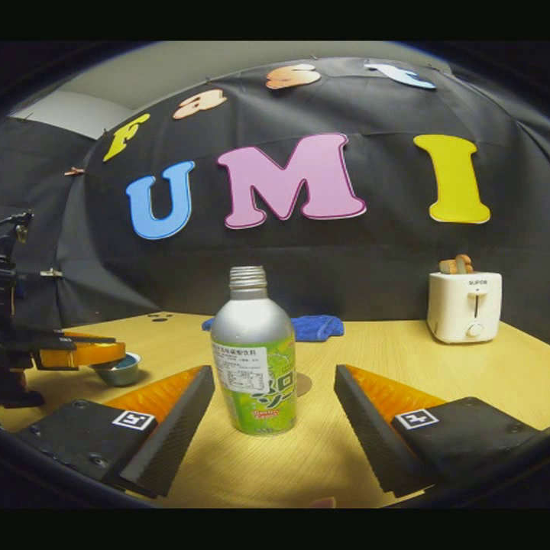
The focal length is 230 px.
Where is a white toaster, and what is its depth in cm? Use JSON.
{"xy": [464, 295], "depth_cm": 28.5}
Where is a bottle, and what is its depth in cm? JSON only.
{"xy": [253, 338], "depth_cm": 15.3}
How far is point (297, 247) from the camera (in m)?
0.530
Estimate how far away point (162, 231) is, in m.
0.619
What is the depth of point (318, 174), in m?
0.451
